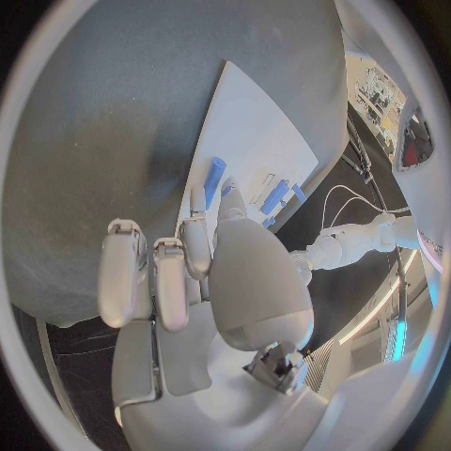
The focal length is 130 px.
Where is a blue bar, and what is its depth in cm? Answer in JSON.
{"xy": [282, 188], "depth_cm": 19.6}
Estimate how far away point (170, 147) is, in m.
0.089
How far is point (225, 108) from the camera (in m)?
0.085
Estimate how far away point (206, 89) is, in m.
0.070
